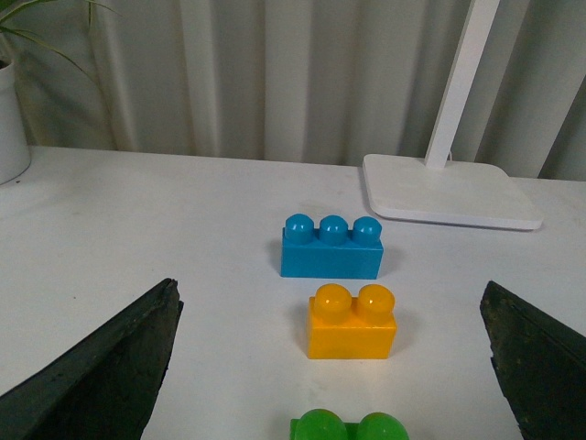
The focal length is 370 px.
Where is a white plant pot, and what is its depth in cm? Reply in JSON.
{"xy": [15, 153], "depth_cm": 48.3}
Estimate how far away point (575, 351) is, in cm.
7.2
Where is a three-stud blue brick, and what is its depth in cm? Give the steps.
Location: (330, 251)
Edge pixels: (282, 245), (382, 247)
Size in pixels = √((382 - 282)² + (247 - 245)²) = 100 px
Physical size ≈ 9.4 cm
Distance from the camera = focal length × physical size / size in pixels = 370 × 9.4 / 100 = 34.8 cm
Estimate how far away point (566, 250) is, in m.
0.430
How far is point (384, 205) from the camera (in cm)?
45.6
